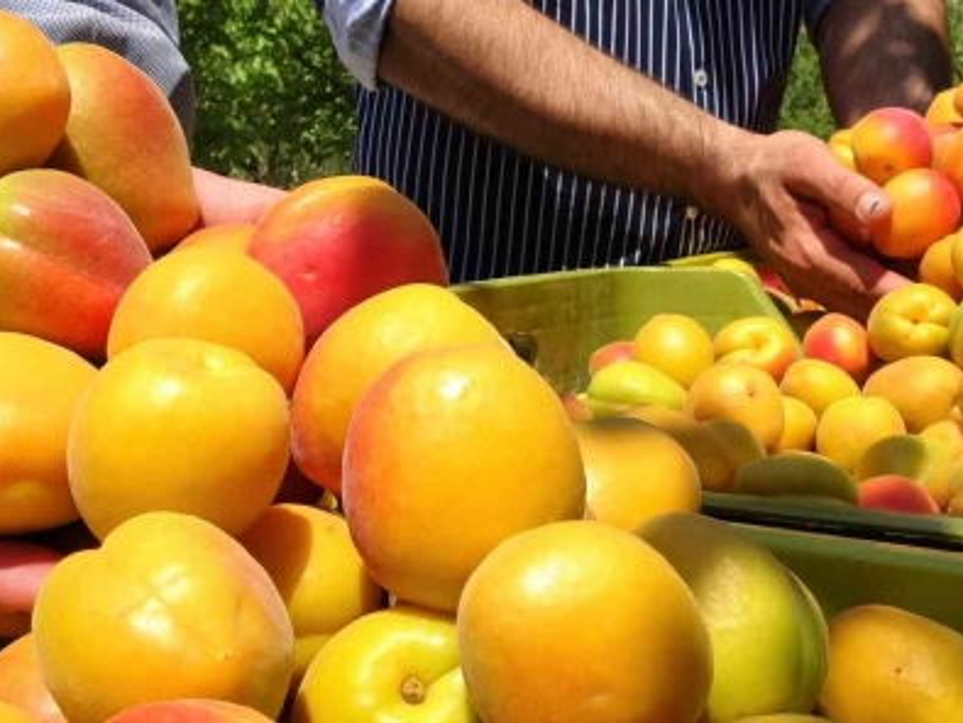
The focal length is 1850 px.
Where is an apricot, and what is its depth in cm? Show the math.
Pixel: (455, 467)
Edges: (375, 577), (529, 370)
Size in pixels = √((529 − 375)² + (577 − 370)²) = 258 px
Real size ≈ 5.1 cm
Distance = focal length × real size ÷ size in pixels = 1850 × 5.1 ÷ 258 = 36.6 cm
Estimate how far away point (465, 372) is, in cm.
36.6
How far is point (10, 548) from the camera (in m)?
0.415
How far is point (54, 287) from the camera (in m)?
0.435
